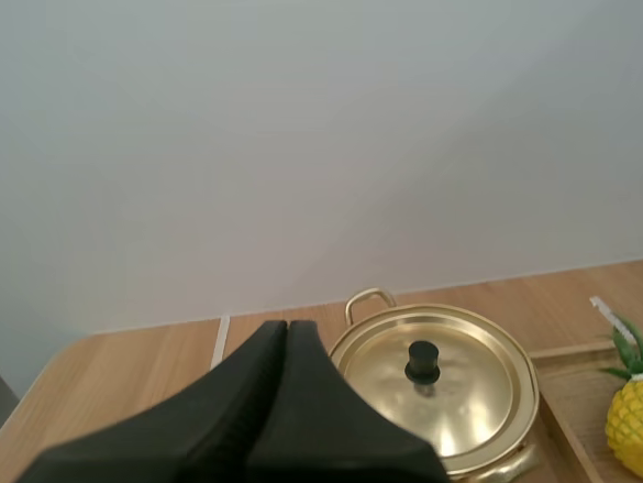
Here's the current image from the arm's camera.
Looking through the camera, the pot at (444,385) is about 12in away.
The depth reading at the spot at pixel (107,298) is 22in.
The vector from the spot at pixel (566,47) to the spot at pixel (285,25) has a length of 11in.
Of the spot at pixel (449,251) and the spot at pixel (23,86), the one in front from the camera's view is the spot at pixel (23,86).
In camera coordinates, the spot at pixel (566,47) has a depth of 15in.
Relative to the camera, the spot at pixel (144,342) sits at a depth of 20in.
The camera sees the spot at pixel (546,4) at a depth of 15in.
